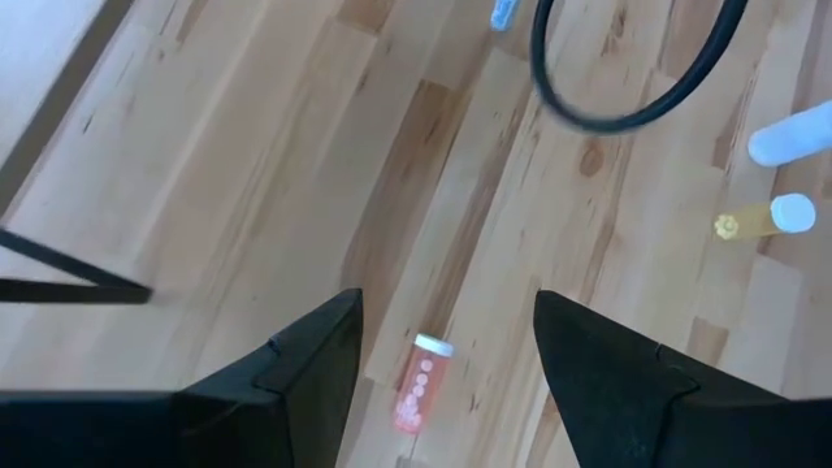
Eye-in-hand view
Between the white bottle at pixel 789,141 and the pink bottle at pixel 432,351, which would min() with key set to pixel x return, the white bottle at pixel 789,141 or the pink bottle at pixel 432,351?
the pink bottle
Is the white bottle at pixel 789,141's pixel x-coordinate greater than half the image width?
yes
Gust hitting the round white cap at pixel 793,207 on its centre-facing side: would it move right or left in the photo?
right
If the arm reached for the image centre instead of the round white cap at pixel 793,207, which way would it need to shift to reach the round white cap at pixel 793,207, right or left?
right
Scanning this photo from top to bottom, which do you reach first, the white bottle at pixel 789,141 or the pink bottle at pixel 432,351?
the white bottle
